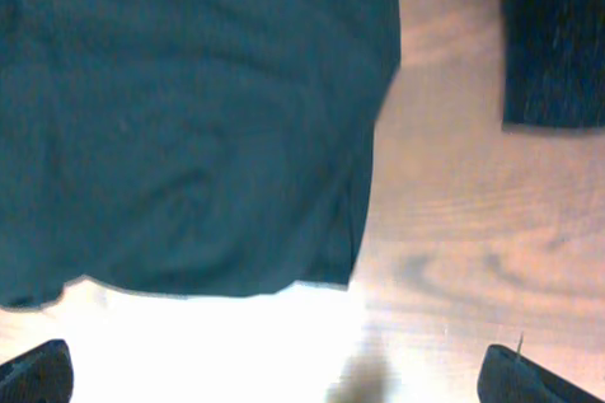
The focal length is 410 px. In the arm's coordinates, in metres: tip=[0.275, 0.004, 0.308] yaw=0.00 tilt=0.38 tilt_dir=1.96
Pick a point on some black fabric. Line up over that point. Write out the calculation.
Black fabric: at (122, 141)
Where the gripper would land: (325, 236)
Error right in the image ≈ -0.215 m
Error up in the image ≈ 0.096 m
Image right, in the arm's axes = (cos(yaw), sin(yaw)) = (cos(0.00), sin(0.00)) = (1.000, 0.000)
Image up, in the arm's axes = (-sin(yaw), cos(yaw)) = (0.000, 1.000)
Move = error right * image right + error up * image up = -0.215 * (1.000, 0.000) + 0.096 * (0.000, 1.000) = (-0.215, 0.096) m
Target = tip + move = (0.275, 0.004) + (-0.215, 0.096) = (0.060, 0.100) m
Length of the move = sqrt((-0.215)^2 + 0.096^2) = 0.235 m
Lined up before the move (within 0.02 m)? 0.235 >= 0.02, so no
